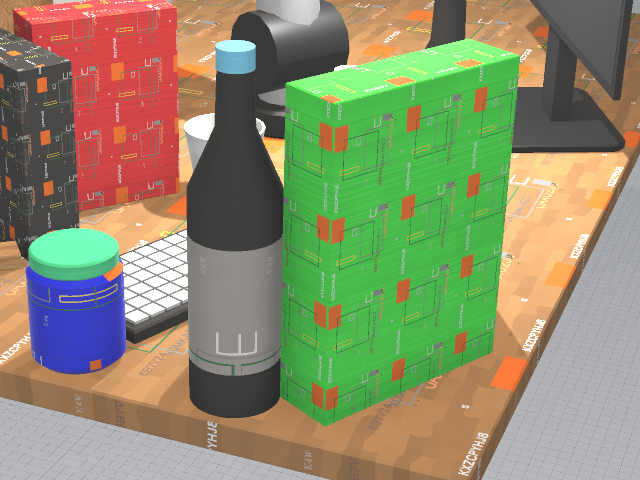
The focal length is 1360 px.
Pick the nearer of the box at (117, 93) and the bottle at (234, 252). Reply in plain English.
Answer:
The closer one is the bottle.
distance camera the spot at (43, 256)
Reply in plain English.
Answer:
That's 112.8 cm.
please estimate depth for the spot at (196, 361)
Reply in plain English.
Answer:
Close to 110.0 cm.
Is the jar at (76, 301) less than 77 cm from the camera?
Answer:
No.
I'm wondering how far the box at (117, 93) is from the bottle at (234, 252). Reply in plain English.
Answer:
~44.8 cm
